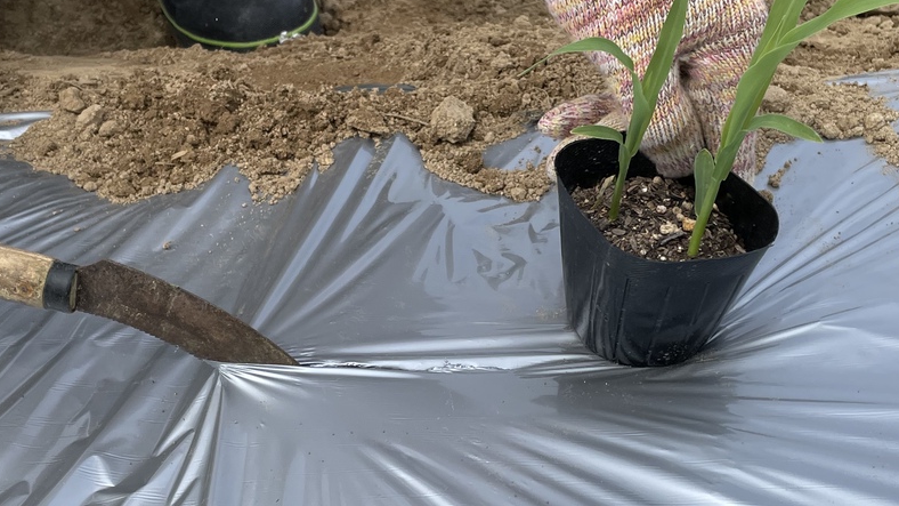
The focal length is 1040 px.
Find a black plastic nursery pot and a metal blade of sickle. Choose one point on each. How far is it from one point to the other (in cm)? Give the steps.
Black plastic nursery pot: at (649, 286), depth ≈ 41.2 cm
Metal blade of sickle: at (172, 314), depth ≈ 44.9 cm
Gap in the image plane ≈ 20.1 cm
Depth gap = 44.9 − 41.2 = 3.7 cm
Distance = √(gap in the image plane² + depth gap²) = √(20.1² + 3.7²) = 20.4 cm
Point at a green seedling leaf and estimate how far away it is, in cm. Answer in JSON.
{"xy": [657, 66], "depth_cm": 39.0}
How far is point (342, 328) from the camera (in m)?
0.48
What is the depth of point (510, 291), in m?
0.50
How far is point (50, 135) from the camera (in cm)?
57.1
